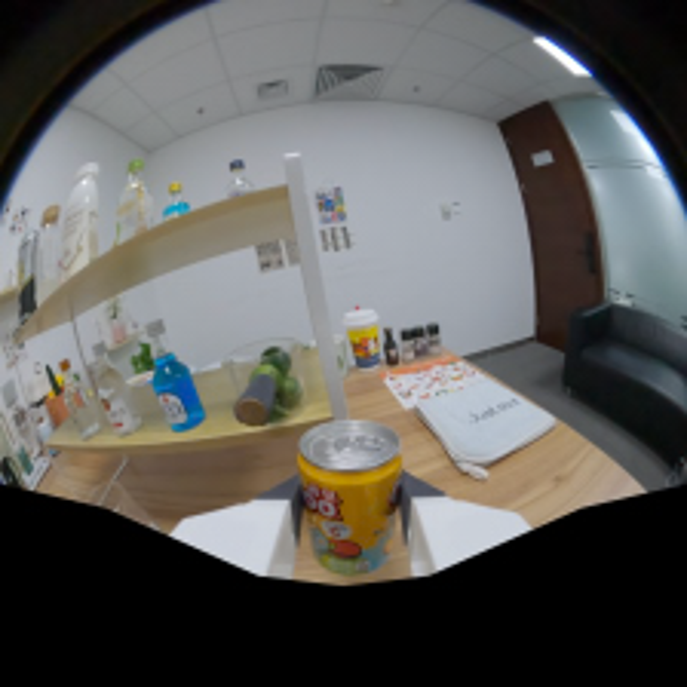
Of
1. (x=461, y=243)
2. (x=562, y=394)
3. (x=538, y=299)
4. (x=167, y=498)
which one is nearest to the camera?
(x=167, y=498)

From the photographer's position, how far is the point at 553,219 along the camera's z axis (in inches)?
66.81

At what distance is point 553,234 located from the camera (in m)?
1.77

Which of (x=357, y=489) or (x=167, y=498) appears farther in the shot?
(x=167, y=498)

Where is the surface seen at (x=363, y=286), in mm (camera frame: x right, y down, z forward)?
(151, -448, 2008)

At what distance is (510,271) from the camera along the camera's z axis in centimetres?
216.5

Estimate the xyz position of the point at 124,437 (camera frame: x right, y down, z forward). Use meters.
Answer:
(-0.228, 0.095, 0.193)

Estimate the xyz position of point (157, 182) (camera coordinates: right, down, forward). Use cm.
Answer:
(-157.1, -138.1, 150.2)

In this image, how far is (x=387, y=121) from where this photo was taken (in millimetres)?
1659

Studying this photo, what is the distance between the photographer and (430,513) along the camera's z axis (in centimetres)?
7.5

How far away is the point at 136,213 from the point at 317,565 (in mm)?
371

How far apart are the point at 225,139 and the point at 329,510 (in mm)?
2459

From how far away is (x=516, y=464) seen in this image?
27.3 centimetres

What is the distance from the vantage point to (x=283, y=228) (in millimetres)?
262

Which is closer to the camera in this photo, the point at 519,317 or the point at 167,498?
the point at 167,498

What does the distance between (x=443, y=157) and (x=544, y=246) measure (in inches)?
51.60

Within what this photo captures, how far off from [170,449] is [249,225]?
0.688ft

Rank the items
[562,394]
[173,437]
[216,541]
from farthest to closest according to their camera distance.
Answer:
1. [562,394]
2. [173,437]
3. [216,541]

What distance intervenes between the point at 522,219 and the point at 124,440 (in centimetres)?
310.2

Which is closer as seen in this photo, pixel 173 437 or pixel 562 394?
pixel 173 437

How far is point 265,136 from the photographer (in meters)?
1.58

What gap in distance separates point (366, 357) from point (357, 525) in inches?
22.28

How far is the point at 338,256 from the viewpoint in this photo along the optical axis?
1921 millimetres
